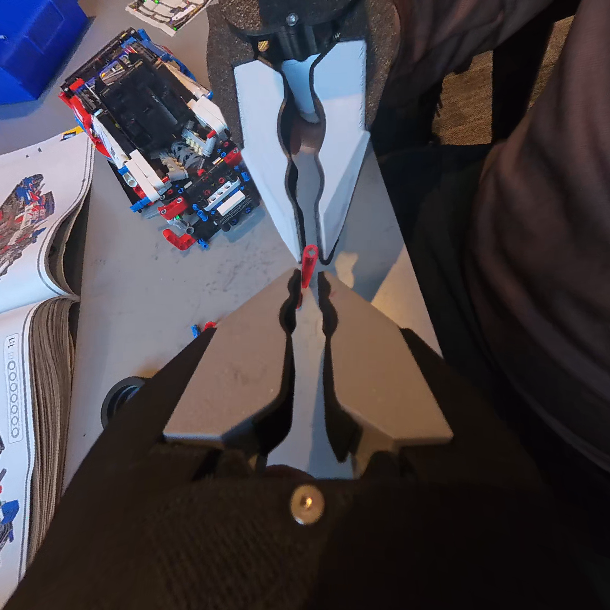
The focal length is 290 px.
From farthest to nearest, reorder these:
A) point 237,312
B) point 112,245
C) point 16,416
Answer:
point 112,245 → point 16,416 → point 237,312

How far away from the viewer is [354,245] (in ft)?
0.725

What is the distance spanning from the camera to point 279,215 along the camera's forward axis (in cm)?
14.9

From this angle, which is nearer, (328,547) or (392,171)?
(328,547)

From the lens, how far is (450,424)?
66mm

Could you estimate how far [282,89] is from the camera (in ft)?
0.462

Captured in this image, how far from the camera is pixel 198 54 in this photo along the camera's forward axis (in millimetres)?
365

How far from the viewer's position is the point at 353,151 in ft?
0.447

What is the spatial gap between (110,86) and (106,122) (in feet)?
0.142

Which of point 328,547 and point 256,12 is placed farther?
point 256,12

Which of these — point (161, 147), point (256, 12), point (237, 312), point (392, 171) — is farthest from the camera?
point (392, 171)

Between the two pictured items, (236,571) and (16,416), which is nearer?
(236,571)

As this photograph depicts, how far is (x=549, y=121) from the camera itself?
6.67 inches

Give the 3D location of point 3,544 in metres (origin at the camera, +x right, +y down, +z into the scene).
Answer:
(-0.199, 0.158, 0.201)

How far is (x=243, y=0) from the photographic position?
0.453 ft

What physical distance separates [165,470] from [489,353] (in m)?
0.264

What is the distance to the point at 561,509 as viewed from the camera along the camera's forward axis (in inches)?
8.62

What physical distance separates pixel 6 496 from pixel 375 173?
358mm

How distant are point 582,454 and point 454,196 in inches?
9.74

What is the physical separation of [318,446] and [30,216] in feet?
1.289

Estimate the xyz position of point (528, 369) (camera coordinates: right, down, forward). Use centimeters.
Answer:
(16.1, 4.6, 20.7)

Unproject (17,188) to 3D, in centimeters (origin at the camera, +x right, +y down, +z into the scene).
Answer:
(-35.5, -14.5, 36.8)

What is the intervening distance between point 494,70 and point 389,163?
15.4 cm
